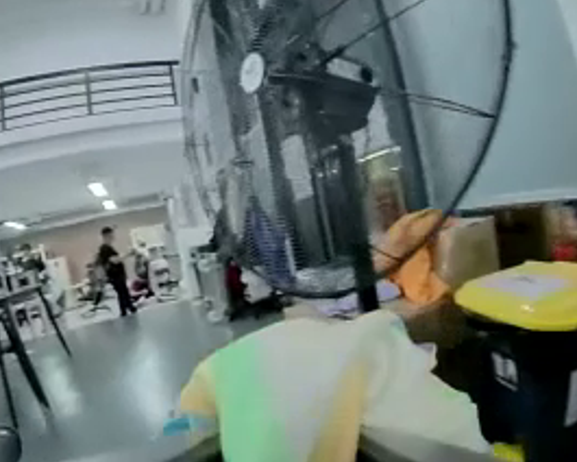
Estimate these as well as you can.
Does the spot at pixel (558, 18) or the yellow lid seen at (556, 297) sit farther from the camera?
spot at pixel (558, 18)
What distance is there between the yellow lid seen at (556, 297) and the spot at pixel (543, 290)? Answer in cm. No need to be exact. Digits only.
4
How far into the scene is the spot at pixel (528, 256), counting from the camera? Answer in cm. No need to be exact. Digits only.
133
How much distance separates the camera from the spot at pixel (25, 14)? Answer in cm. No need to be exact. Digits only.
410
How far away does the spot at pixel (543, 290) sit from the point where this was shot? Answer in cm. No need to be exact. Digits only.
63
